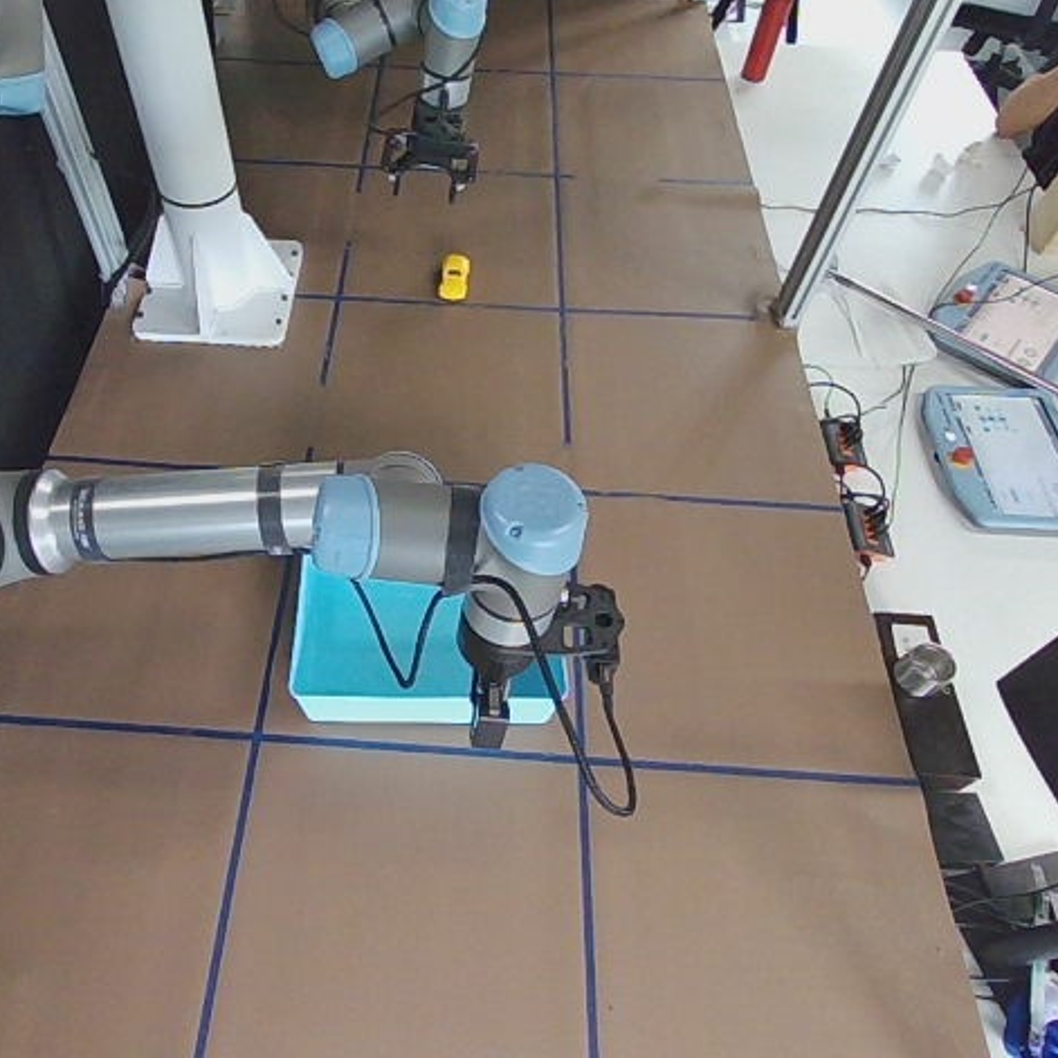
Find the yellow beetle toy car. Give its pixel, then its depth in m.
(454, 279), 1.470 m
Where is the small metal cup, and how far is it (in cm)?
(924, 668), 108.7 cm
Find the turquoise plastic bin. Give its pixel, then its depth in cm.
(365, 652), 107.3 cm
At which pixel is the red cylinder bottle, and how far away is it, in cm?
(767, 34), 202.3 cm
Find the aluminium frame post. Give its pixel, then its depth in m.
(931, 14), 1.018 m
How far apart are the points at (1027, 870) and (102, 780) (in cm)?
113.6
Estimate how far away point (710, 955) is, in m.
0.888
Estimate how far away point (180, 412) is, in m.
1.328
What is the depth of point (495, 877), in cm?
93.2
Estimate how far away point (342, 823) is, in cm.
96.5
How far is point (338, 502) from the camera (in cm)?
58.6
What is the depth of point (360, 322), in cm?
144.8
